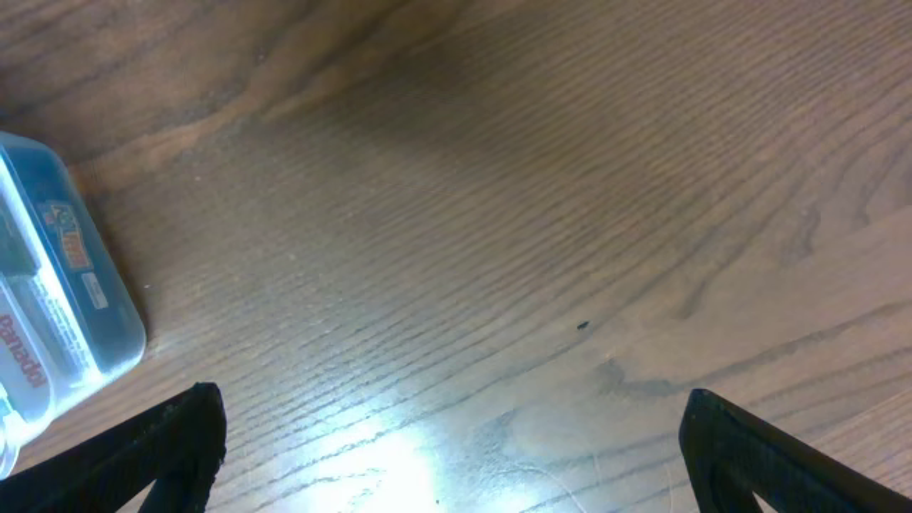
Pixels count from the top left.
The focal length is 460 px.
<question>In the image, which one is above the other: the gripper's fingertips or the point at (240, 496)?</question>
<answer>The gripper's fingertips.</answer>
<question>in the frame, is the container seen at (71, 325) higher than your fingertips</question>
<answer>Yes.</answer>
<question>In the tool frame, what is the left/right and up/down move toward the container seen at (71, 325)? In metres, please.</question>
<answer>Left 0.153 meters, down 0.031 meters.</answer>
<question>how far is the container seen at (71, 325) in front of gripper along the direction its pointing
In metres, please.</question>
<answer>0.082 meters.</answer>
